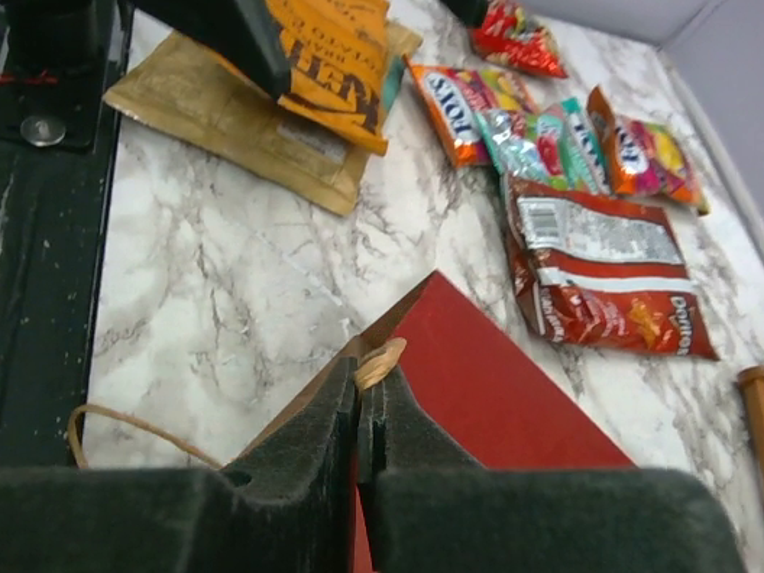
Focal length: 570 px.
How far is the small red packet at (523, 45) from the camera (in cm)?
67.6
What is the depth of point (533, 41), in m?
0.668
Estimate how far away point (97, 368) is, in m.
0.367
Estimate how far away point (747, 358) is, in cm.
58.1
